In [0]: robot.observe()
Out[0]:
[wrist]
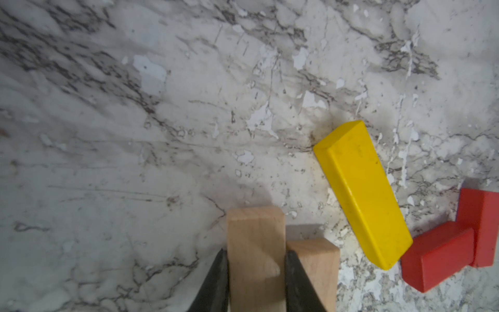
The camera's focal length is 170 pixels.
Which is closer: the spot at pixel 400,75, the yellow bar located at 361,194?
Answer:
Pretty sure it's the yellow bar located at 361,194.
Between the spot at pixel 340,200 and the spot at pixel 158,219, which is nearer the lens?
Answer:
The spot at pixel 158,219 sits closer.
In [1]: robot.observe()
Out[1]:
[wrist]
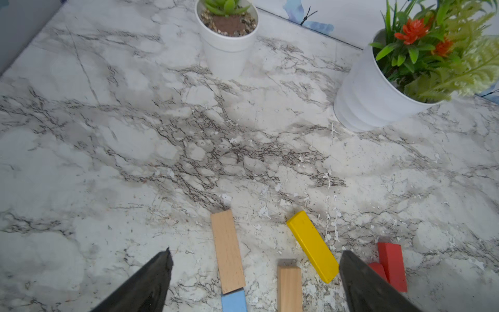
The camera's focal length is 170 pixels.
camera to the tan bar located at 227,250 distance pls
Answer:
The depth is 22.8 cm.
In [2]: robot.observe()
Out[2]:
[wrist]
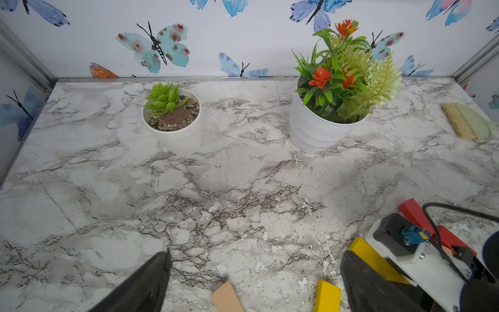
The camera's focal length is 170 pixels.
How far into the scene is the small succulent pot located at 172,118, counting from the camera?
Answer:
The camera is 28.2 cm from the small succulent pot located at 172,118.
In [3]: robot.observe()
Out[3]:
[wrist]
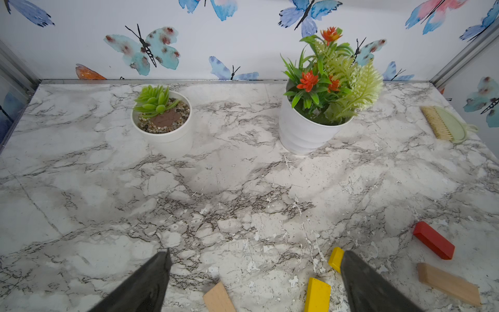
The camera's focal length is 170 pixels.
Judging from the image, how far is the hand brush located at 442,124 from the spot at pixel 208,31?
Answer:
Around 65.5 cm.
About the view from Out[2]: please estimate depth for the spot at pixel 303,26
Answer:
Approximately 40.1 cm.
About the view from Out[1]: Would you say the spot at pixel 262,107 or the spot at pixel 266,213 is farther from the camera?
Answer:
The spot at pixel 262,107 is further.
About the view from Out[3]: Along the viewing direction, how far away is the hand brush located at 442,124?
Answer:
The hand brush located at 442,124 sits about 48.2 cm away.
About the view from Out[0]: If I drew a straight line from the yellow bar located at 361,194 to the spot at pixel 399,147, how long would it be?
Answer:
It's about 6.3 cm.
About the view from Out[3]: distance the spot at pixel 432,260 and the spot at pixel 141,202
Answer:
I'd say 53.4 cm.
